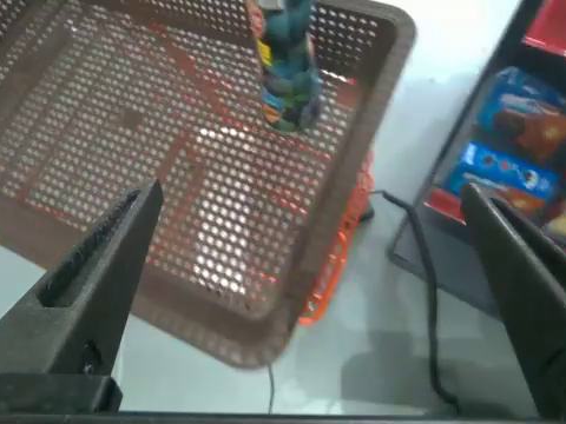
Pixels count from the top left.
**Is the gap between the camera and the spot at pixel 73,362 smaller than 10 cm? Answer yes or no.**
yes

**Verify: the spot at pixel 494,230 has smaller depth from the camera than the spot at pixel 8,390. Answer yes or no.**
no

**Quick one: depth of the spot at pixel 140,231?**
That's 11.2 cm.

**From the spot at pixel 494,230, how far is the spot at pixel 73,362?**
10.8 cm or so.

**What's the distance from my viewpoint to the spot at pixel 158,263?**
35.8 cm, roughly.

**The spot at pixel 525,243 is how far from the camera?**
The spot at pixel 525,243 sits about 9.6 cm away.

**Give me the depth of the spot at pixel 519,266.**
It's roughly 9.5 cm from the lens.

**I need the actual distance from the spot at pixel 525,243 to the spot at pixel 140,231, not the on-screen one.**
Somewhere around 10.3 cm.

